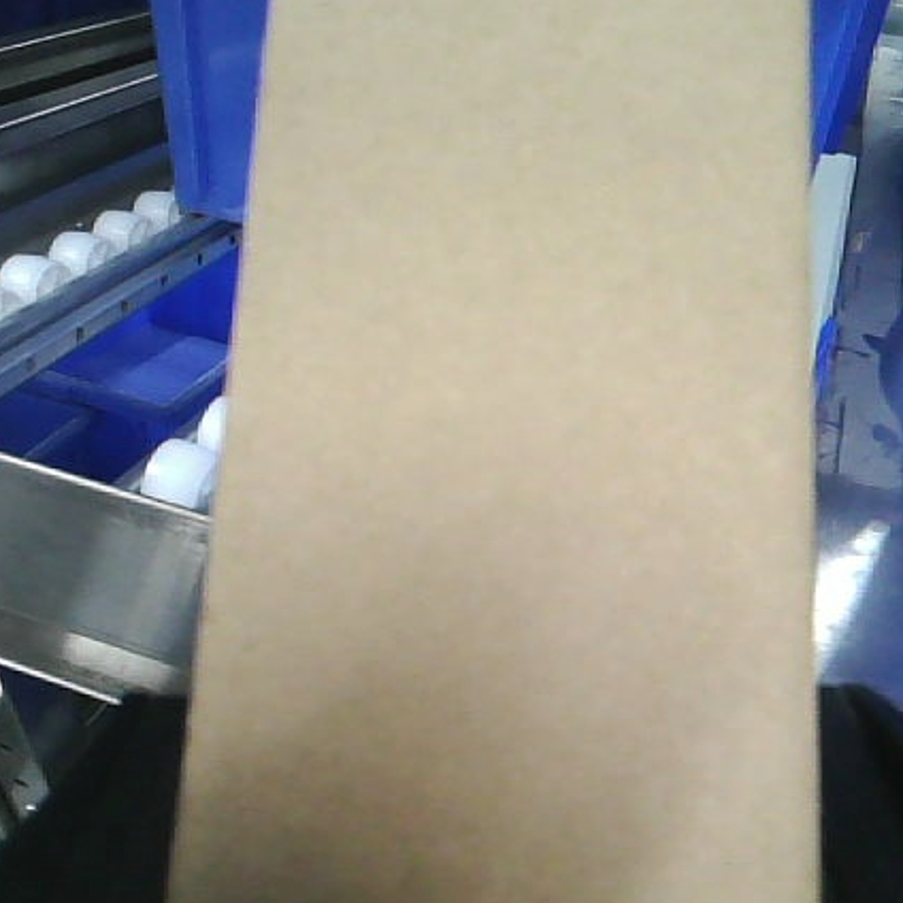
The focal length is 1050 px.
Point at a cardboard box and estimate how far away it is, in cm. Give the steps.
Location: (503, 486)
Edge pixels: (216, 506), (812, 506)
Apparent size = 812 - 216 = 596 px
Real size: about 4.9 cm
Depth = focal length * real size / apparent size = 1050 * 4.9 / 596 = 8.6 cm
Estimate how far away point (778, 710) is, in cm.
8.5
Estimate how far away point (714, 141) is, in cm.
9.4
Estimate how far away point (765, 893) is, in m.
0.082
